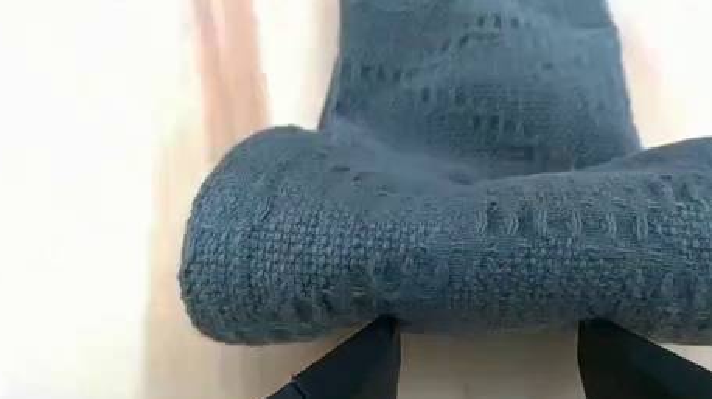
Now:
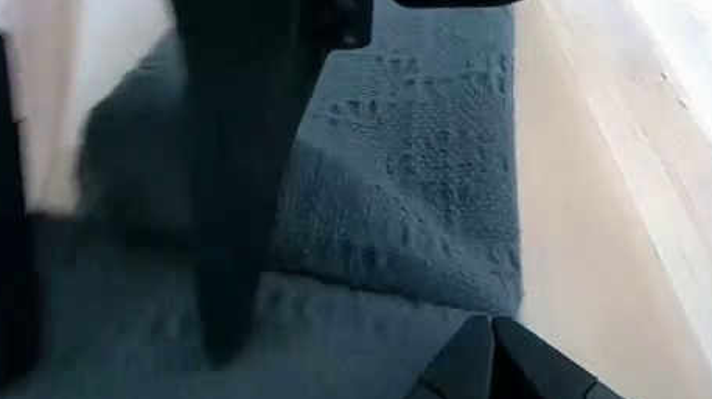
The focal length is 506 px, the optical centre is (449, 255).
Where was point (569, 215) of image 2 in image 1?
out of view
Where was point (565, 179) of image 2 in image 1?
out of view
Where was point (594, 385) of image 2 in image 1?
on the gripper
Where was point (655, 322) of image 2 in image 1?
out of view
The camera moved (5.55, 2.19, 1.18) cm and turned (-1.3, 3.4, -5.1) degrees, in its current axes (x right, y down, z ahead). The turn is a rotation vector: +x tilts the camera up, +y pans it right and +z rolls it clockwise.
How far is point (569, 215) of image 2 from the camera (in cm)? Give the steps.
Match in image 1: out of view, so can't triangulate
Depth ≈ 16.0 cm
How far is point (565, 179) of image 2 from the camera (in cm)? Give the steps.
Match in image 1: out of view, so can't triangulate
Depth ≈ 16.6 cm
